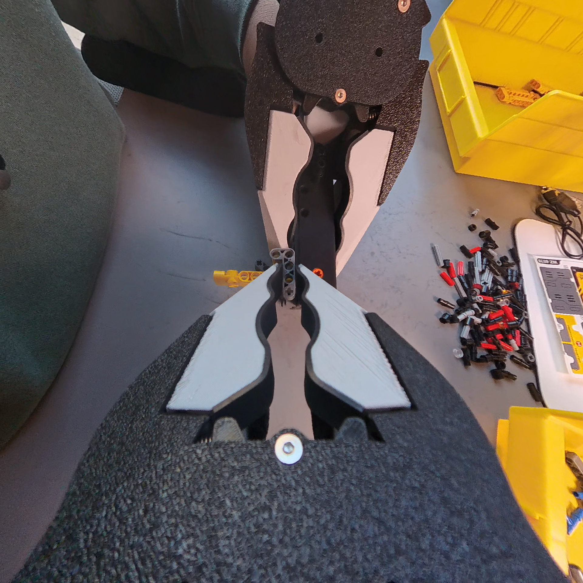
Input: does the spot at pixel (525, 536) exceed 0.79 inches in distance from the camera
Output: Yes.
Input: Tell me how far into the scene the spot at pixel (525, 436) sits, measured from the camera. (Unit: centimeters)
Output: Around 17.1 centimeters.
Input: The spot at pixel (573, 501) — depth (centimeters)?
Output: Around 19.9 centimeters.
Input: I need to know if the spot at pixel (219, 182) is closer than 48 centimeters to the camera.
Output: Yes.
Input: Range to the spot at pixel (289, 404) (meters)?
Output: Around 0.185 meters.
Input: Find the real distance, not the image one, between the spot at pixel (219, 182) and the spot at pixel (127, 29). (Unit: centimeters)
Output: Around 14.3 centimeters.
